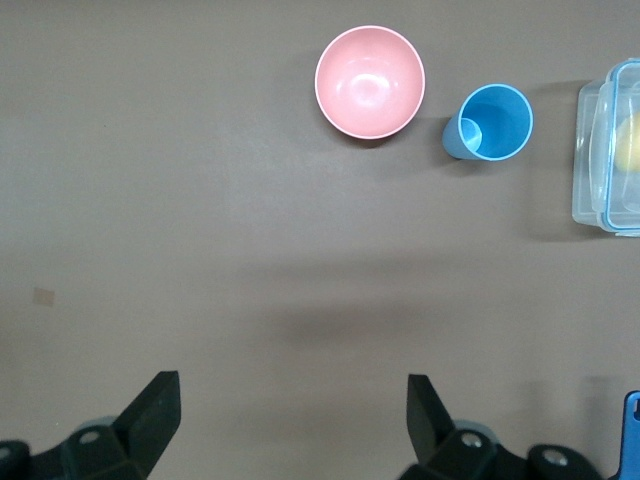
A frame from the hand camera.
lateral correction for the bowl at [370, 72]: Right.
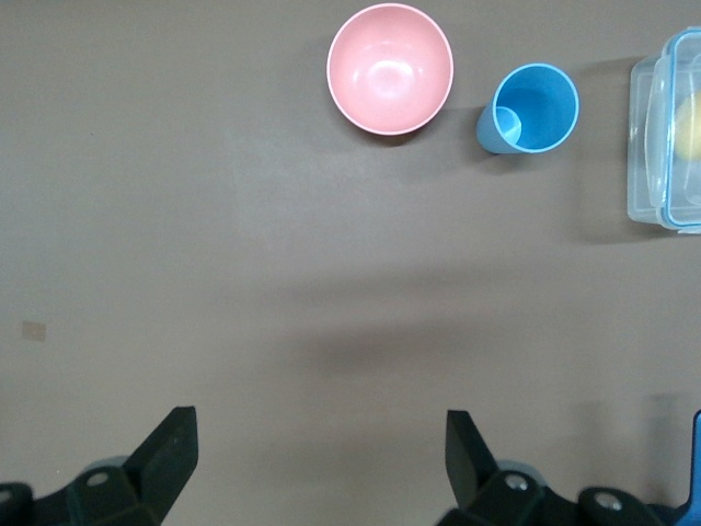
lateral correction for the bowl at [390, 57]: Right.
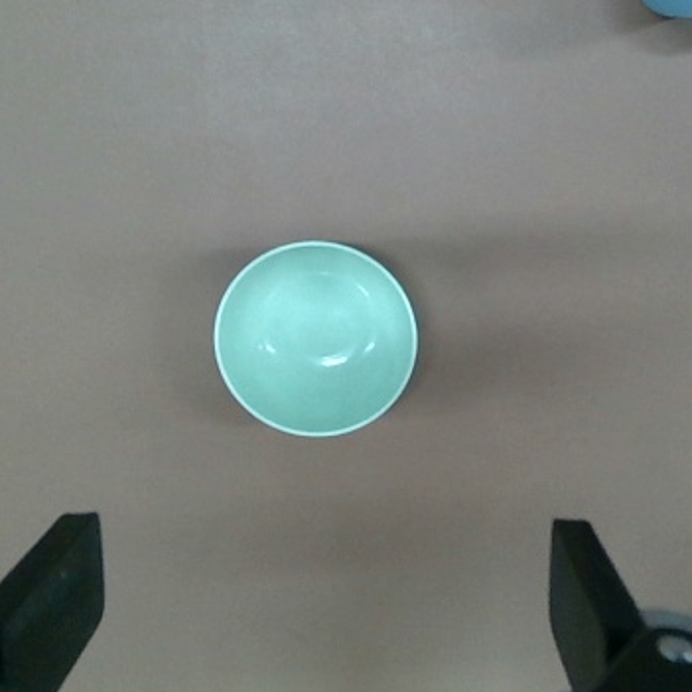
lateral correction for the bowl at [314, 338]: Left.
